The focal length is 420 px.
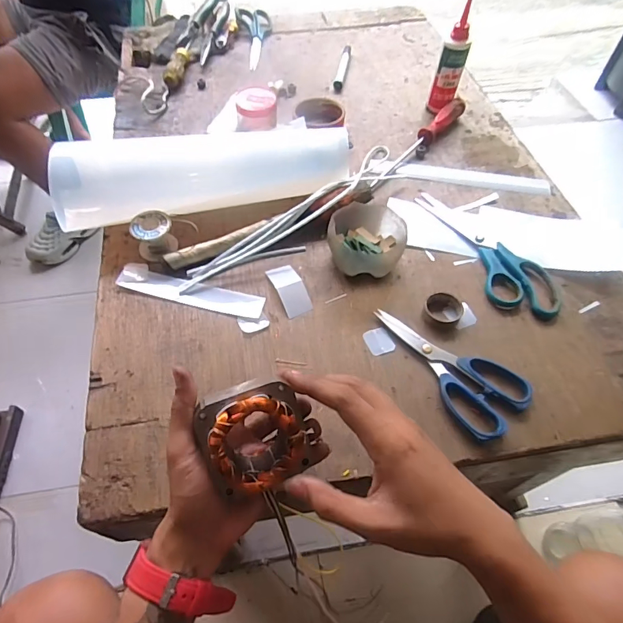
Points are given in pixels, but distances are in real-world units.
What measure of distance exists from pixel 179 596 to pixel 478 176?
0.642m

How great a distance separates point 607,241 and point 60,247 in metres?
1.823

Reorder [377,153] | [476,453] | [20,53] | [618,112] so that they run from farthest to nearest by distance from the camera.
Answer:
1. [618,112]
2. [20,53]
3. [377,153]
4. [476,453]

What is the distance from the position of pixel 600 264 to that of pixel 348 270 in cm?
134.4

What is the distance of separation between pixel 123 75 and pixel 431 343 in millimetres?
754

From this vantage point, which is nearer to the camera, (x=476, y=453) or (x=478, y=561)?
(x=478, y=561)

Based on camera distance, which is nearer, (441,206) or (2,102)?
(441,206)

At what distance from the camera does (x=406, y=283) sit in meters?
0.535

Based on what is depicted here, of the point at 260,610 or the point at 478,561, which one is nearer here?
the point at 478,561

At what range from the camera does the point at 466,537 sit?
270 mm

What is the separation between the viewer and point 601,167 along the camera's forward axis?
1.718 meters

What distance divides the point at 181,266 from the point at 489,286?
37.8 centimetres

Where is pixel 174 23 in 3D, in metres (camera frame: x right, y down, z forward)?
(-0.294, -0.608, 0.919)

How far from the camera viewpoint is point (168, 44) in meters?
0.853

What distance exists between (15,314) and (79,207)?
0.958m

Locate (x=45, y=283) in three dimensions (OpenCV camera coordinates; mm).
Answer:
(-890, -91, 1368)

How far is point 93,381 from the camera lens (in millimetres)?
437

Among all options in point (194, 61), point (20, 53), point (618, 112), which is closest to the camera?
point (194, 61)

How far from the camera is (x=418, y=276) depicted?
0.543 m

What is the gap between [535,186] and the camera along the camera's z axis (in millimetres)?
645

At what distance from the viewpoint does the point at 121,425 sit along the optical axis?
412mm

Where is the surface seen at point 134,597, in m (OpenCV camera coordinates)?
(-0.129, 0.210, 0.290)

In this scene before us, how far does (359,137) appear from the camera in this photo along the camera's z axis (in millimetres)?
708
